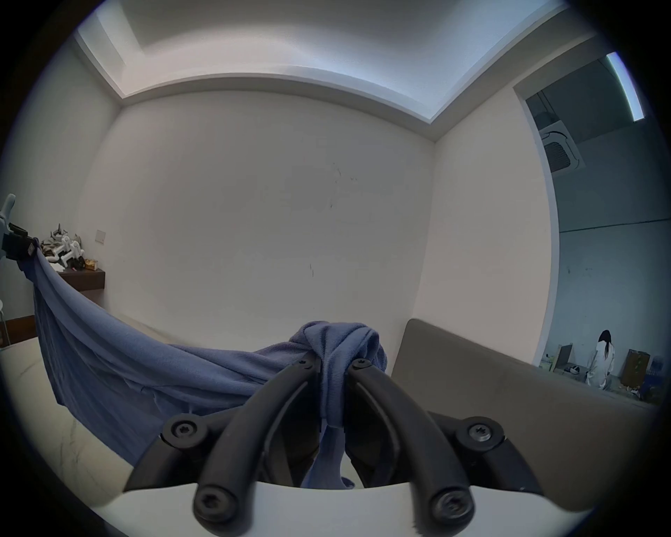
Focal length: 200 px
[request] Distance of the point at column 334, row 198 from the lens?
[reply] From the lens, the point at column 334, row 198 is about 112.4 cm away.
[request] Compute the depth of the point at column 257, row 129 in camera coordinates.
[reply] The estimated depth of the point at column 257, row 129 from the camera is 103.4 cm.
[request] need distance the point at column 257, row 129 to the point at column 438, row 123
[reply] The point at column 257, row 129 and the point at column 438, row 123 sit about 126.9 cm from each other.
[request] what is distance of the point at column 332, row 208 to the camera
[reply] The point at column 332, row 208 appears at a camera distance of 112.2 cm.
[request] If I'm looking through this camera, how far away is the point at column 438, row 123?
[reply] The distance from the camera to the point at column 438, row 123 is 105.2 cm.
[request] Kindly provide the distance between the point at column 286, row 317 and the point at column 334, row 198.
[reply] The straight-line distance between the point at column 286, row 317 and the point at column 334, row 198 is 74.3 cm.
